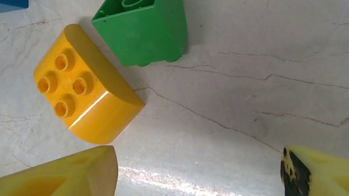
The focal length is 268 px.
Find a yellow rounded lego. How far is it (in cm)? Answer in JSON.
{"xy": [86, 92], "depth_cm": 12.5}
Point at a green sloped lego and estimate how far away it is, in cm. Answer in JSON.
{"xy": [143, 28], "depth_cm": 11.0}
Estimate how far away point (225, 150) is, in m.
0.13
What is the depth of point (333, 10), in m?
0.11
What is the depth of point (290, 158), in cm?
8.5
